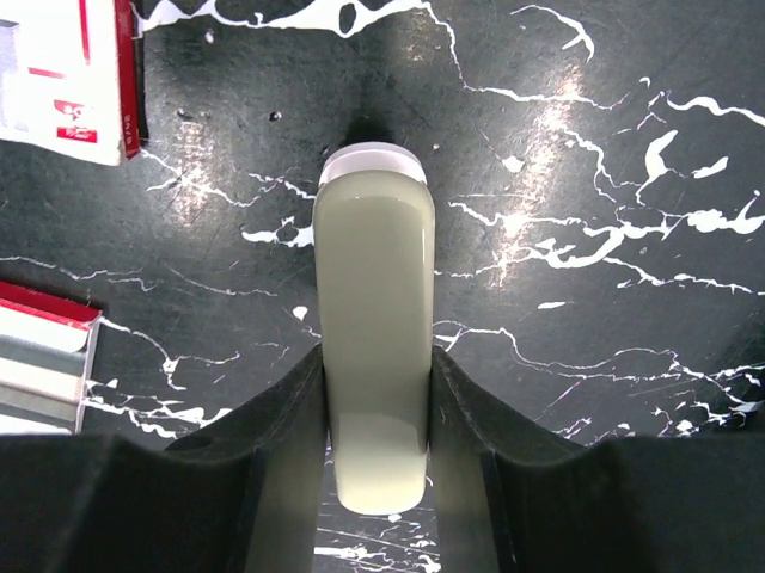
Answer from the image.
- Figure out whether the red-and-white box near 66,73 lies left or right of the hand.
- Left
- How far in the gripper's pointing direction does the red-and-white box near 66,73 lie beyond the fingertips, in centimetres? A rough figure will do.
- Approximately 4 cm
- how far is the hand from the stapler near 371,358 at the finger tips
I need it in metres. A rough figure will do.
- Approximately 0.03 m
